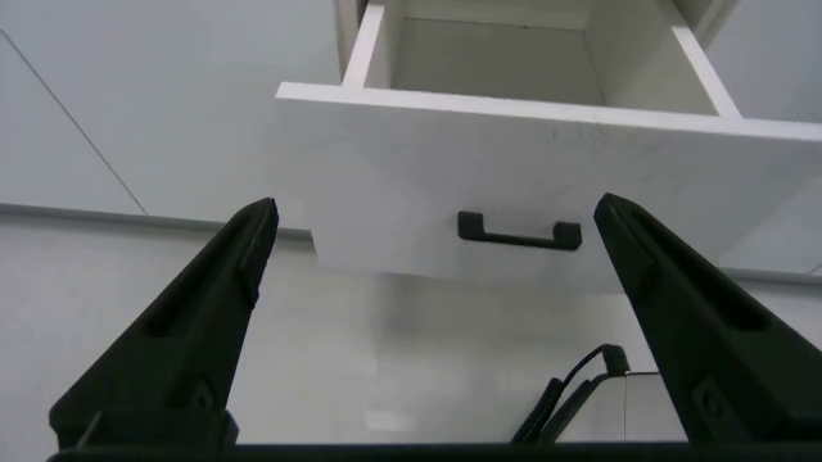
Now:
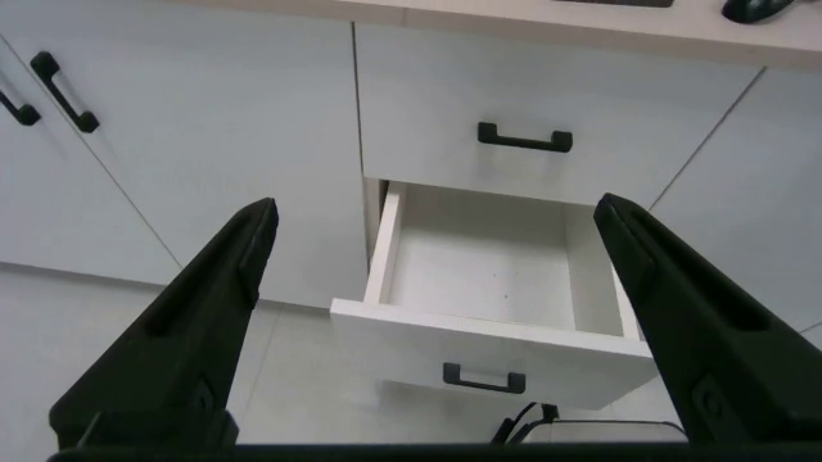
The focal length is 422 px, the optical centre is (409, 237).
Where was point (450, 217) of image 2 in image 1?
[454, 82]
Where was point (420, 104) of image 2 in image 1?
out of view
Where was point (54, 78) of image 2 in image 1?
out of view
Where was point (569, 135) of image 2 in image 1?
out of view
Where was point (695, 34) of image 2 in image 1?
out of view
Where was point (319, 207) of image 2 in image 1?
[277, 38]
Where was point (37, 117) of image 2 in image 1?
out of view
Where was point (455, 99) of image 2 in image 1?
out of view
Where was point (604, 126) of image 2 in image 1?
out of view
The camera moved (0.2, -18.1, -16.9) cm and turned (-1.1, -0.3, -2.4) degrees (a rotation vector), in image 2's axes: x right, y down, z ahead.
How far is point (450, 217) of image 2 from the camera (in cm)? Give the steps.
Match in image 1: (454, 82)
Lens distortion: small
Without the rotation = (454, 82) rotated by (1.1, 0.3, 2.4) degrees = (463, 75)
Parallax in y = 75 - 217 = -142 px
Pixels from centre = 75 - 237 = -162 px
Depth = (focal length * move down - pixels from centre * move ahead) / parallax = (422 * (-18.1) - (-162) * (-16.9)) / (-142) = (-7638.2 - 2737.8) / (-142) = -10376 / (-142) = 73.1 cm
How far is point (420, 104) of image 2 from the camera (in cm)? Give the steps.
Match in image 1: out of view, so can't triangulate
Depth ≈ 44.6 cm
